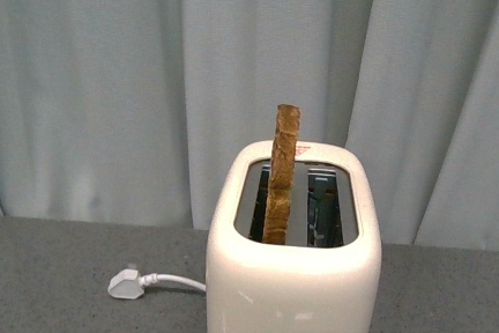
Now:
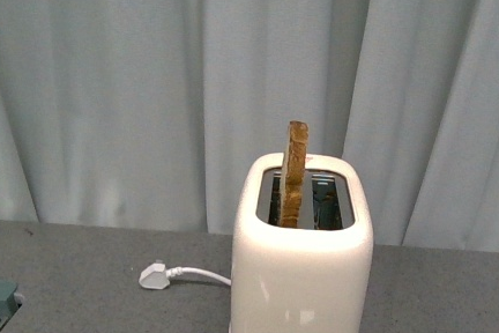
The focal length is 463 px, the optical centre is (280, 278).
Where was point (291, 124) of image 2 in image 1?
[279, 109]
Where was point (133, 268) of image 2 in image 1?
[104, 272]
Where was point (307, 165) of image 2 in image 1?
[302, 158]
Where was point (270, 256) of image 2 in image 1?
[251, 278]
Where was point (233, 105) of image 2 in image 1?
[219, 83]
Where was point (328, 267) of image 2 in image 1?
[324, 293]
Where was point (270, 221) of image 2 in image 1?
[254, 230]
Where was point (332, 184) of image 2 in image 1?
[332, 180]
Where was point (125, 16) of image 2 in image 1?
out of view
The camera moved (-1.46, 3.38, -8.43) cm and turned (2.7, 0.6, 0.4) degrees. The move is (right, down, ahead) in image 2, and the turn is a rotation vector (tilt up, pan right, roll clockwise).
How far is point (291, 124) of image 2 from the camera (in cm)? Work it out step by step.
In image 1: (279, 109)
Lens distortion: small
Without the rotation = (279, 109) rotated by (-2.7, -0.6, -0.4) degrees = (273, 133)
Disparity in x = 273 − 291 = -18 px
Pixels from centre = 273 − 280 = -7 px
Depth = (focal length × move right − pixels from centre × move ahead) / disparity = (463 × (-1.46) − (-7) × (-8.43)) / (-18) = (-675.98 − 59.01) / (-18) = -734.99 / (-18) = 40.8 cm
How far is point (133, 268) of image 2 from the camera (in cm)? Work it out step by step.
In image 1: (104, 272)
Lens distortion: small
Without the rotation = (104, 272) rotated by (-2.7, -0.6, -0.4) degrees = (98, 295)
Disparity in x = 98 − 133 = -35 px
Pixels from centre = 98 − 280 = -182 px
Depth = (focal length × move right − pixels from centre × move ahead) / disparity = (463 × (-1.46) − (-182) × (-8.43)) / (-35) = (-675.98 − 1534.26) / (-35) = -2210.24 / (-35) = 63.1 cm
